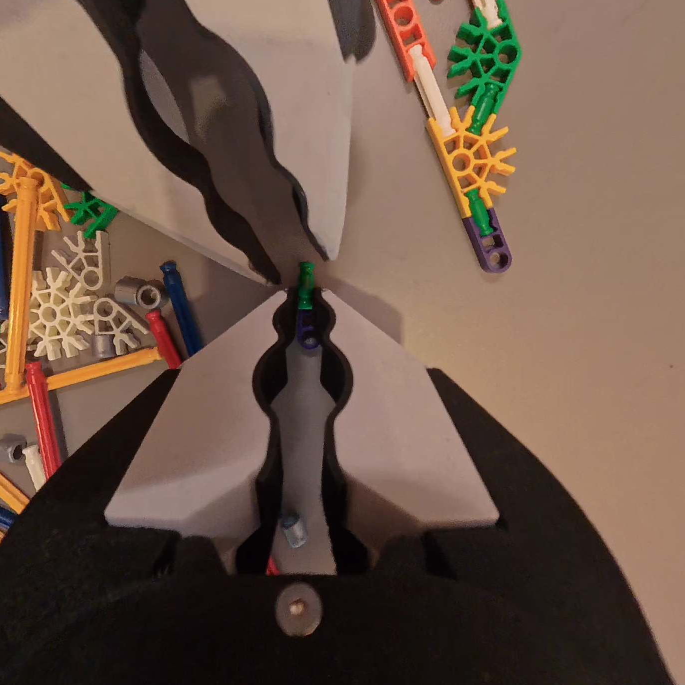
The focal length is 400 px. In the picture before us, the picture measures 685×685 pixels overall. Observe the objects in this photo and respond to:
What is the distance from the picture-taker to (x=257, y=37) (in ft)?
0.248

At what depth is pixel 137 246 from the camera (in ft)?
0.511

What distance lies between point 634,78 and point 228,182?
0.494 ft

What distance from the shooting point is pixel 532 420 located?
0.170m

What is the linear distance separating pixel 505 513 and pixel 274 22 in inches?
3.83

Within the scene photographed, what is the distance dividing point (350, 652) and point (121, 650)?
2.6cm

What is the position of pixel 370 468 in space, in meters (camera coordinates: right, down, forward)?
(0.004, 0.022, 0.073)

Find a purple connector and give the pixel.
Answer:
(307, 331)

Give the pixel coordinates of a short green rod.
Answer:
(305, 285)

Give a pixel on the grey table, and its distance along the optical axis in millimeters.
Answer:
(602, 318), 164 millimeters

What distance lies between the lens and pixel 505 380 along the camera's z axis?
167mm

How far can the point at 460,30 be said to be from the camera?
0.467 feet

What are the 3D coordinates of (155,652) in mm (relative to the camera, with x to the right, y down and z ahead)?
(-21, 35, 45)

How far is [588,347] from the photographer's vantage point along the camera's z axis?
0.166 m

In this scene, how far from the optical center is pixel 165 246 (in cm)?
15.6

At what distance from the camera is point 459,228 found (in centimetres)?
15.8

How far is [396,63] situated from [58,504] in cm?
16.9
